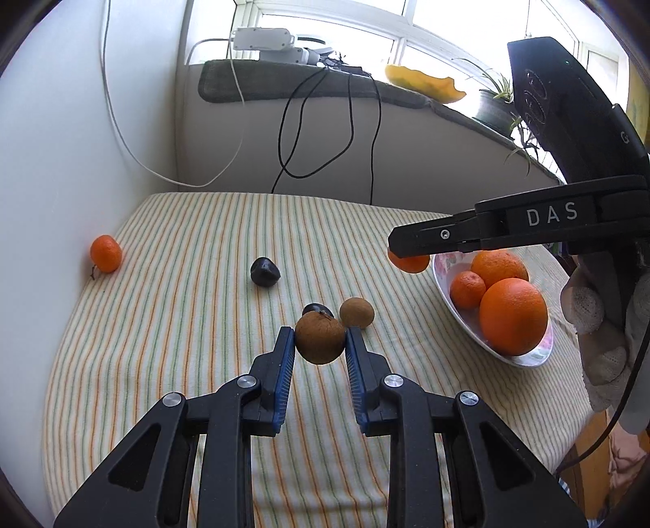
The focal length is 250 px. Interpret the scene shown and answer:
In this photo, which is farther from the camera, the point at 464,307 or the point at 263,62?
the point at 263,62

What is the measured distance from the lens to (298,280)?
22.8cm

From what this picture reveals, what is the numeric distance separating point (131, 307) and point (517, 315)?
1.032 feet

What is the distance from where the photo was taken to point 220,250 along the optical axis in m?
0.236

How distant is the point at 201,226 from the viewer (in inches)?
10.12

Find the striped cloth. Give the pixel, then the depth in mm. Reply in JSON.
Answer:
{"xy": [183, 325], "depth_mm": 169}

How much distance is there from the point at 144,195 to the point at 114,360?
0.843 feet

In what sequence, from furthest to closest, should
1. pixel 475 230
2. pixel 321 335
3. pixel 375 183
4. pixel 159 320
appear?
1. pixel 375 183
2. pixel 159 320
3. pixel 321 335
4. pixel 475 230

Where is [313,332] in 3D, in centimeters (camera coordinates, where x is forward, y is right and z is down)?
(11.3, -0.3, 2.9)

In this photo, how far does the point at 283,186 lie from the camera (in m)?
0.453

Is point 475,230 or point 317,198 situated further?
point 317,198

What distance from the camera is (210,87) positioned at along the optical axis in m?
0.310

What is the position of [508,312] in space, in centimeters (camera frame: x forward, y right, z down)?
(15.5, 14.9, 3.4)

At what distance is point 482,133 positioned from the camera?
431 mm

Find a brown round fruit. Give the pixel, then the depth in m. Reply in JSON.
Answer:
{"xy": [319, 340], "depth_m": 0.112}

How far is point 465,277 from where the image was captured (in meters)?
0.217

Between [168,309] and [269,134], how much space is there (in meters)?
0.343

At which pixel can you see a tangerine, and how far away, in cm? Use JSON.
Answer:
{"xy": [106, 253], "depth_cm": 17.2}

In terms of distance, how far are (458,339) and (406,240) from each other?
0.444 feet

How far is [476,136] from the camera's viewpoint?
0.436 meters
